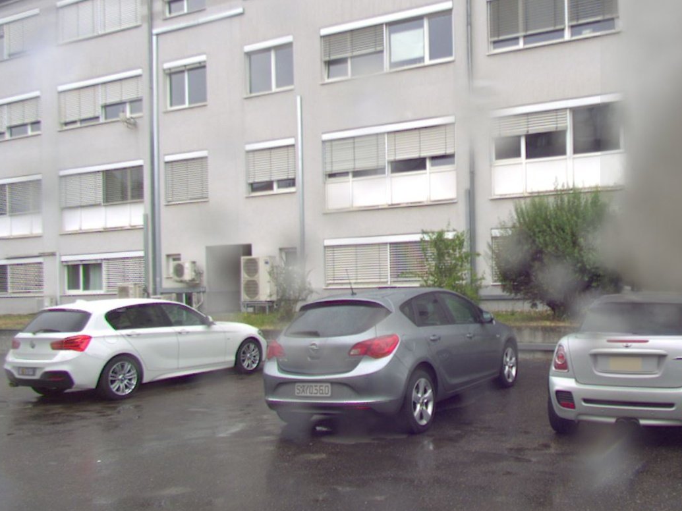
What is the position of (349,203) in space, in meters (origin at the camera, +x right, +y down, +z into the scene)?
(0.30, -1.47, 19.46)

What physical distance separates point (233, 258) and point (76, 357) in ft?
45.3

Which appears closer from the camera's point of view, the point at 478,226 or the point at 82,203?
the point at 478,226

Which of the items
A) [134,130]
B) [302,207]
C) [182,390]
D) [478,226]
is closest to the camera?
[182,390]

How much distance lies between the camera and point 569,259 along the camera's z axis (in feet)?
35.9

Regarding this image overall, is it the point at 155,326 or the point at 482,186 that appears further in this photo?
the point at 482,186

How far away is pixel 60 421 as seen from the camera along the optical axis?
25396 millimetres

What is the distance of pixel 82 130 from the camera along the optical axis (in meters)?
25.4

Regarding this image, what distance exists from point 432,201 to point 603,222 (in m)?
7.44

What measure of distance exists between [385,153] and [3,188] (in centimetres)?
1701

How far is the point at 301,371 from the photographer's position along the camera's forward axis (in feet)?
22.1

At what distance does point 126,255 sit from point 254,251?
558 cm

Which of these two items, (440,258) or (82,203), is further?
(82,203)

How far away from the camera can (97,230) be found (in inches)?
986

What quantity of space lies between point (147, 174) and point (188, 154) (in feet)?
6.25

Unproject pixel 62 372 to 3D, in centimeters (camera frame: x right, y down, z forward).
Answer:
(-378, 157, 959)

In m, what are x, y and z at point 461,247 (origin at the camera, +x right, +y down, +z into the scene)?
(2.89, -0.17, 15.47)

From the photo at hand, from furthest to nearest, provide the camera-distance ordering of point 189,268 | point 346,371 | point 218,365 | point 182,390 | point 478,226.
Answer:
point 189,268 > point 478,226 > point 218,365 > point 182,390 > point 346,371

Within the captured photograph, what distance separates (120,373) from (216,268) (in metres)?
12.7

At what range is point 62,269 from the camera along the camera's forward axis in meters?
25.9

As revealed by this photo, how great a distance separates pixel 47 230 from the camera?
26239 millimetres

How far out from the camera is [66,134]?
25822 millimetres

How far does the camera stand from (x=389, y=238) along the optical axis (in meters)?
18.5
